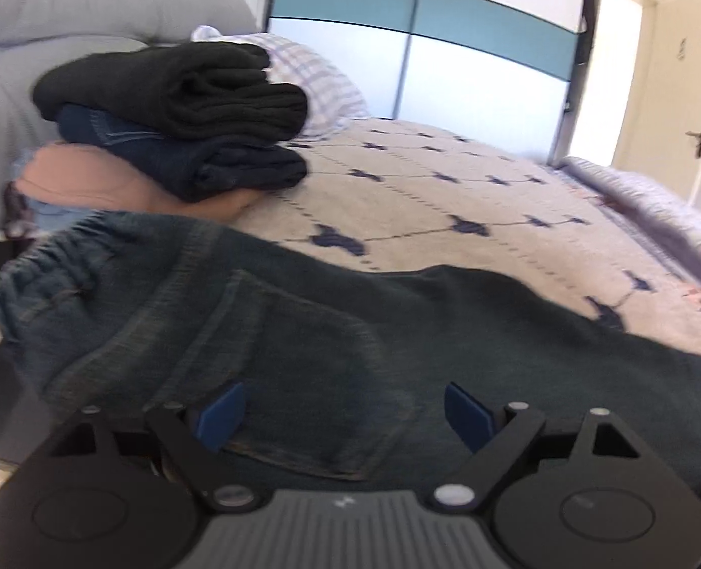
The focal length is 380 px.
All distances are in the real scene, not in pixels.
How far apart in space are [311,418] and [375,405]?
0.036m

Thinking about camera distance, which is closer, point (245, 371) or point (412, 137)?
point (245, 371)

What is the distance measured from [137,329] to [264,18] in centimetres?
205.7

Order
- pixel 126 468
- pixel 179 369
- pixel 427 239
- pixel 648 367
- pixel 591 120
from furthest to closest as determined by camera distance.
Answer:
1. pixel 591 120
2. pixel 427 239
3. pixel 648 367
4. pixel 179 369
5. pixel 126 468

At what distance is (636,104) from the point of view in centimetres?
199.5

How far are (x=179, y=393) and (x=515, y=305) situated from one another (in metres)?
0.237

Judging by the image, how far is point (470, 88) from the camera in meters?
1.677

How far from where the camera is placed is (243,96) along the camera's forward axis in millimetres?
310

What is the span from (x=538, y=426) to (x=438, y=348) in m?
0.153

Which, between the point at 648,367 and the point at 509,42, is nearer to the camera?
the point at 648,367

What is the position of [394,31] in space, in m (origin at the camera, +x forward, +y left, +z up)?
(1.583, -0.225, 1.278)

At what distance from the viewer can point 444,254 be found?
0.398 metres

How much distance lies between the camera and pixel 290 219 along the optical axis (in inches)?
15.83

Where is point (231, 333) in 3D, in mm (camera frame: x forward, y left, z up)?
(189, 62, -25)

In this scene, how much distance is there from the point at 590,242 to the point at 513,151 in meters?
1.438

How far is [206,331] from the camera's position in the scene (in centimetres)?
18.1

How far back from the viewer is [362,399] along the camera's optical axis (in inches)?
7.44

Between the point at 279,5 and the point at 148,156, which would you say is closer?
the point at 148,156

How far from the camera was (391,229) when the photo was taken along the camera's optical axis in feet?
1.424

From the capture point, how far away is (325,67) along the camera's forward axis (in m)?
0.905

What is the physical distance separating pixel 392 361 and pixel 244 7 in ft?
4.484

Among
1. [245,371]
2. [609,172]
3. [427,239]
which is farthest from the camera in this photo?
[609,172]

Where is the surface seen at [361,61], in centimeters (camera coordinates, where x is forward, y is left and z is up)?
(168.8, -6.1, 114.1)
